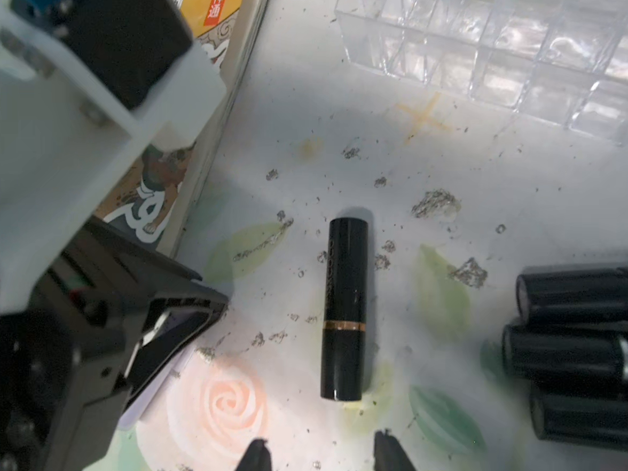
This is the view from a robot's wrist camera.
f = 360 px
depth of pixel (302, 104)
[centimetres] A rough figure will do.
Around 22 centimetres.
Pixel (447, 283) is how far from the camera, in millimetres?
Estimated at 173 millimetres.
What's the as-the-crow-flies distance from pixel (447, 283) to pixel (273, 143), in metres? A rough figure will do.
I get 0.12 metres.
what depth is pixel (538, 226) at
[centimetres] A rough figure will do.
That's 17 centimetres.
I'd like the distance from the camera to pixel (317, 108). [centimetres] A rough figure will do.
22 centimetres, roughly.
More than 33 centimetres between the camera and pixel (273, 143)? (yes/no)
no
